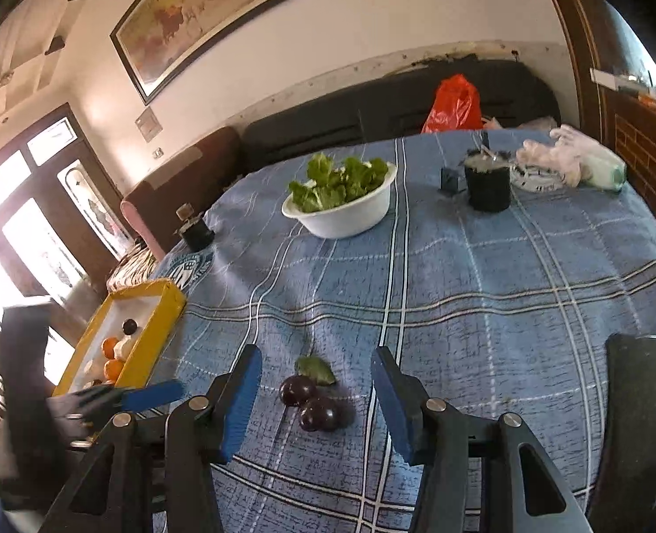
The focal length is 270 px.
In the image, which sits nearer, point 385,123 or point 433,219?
point 433,219

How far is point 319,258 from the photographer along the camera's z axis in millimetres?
311

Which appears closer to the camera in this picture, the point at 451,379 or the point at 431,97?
the point at 451,379

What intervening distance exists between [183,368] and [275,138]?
157.4 centimetres

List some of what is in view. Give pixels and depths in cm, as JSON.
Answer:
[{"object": "black cup", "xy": [488, 189], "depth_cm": 25.7}, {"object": "green leaf", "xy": [317, 370], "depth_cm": 20.6}, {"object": "white bowl", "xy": [345, 222], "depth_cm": 30.2}, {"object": "red bag", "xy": [453, 105], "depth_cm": 74.0}, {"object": "yellow-rimmed tray", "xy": [167, 306], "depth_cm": 33.3}]

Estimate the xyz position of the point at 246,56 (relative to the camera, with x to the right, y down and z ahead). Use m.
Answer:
(-0.513, -1.406, 1.332)

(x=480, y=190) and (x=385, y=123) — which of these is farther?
(x=385, y=123)

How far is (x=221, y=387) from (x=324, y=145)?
1543mm

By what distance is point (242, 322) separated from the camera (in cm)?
28.7

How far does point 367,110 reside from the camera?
1.249 metres

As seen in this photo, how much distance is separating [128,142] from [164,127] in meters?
0.661

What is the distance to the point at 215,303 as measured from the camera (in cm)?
33.6

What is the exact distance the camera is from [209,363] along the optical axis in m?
0.259

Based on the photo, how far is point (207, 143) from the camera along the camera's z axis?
5.015 feet

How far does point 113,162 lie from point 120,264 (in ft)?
4.298

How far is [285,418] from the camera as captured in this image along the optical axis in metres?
0.185

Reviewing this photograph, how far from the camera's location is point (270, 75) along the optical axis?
1416 mm

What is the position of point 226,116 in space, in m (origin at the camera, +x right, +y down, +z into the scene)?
(-0.746, -1.142, 1.705)
